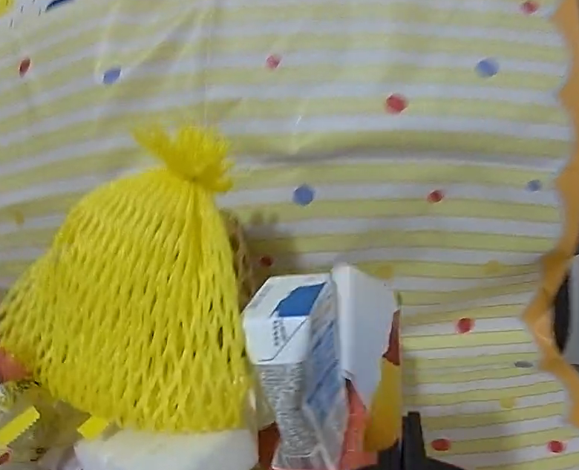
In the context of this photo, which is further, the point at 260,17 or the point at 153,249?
the point at 260,17

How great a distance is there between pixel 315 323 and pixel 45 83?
319 mm

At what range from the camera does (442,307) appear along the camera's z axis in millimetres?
374

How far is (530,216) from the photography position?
325 mm

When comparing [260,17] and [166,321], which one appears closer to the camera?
[166,321]

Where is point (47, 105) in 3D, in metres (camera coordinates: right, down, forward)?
(-0.213, -0.119, 0.347)

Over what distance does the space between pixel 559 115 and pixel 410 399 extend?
0.833 feet

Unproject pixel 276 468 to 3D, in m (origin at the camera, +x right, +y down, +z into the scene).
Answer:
(-0.012, 0.138, 0.250)

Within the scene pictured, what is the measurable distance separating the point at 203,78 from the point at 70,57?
0.427 feet

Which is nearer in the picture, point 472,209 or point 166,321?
point 166,321

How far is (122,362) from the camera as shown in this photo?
224 mm

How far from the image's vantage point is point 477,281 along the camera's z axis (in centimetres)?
35.3

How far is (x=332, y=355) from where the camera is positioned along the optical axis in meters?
0.250

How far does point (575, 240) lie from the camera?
32.3cm

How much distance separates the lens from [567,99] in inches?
11.83

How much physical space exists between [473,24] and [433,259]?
195 millimetres

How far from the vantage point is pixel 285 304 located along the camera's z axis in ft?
0.780

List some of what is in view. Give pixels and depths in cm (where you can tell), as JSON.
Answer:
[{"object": "orange snack wrapper", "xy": [381, 387]}, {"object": "yellow net bag", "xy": [140, 298]}, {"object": "white foam block", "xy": [170, 468], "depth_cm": 20.6}]
